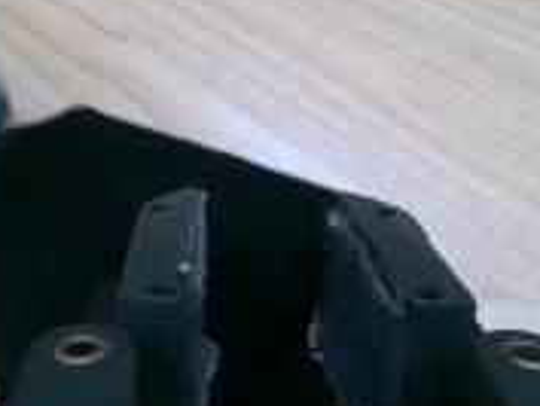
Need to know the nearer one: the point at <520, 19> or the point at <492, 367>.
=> Should be the point at <492, 367>.
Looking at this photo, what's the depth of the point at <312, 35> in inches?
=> 8.2 in from the camera.
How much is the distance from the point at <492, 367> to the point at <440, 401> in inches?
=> approx 0.4 in
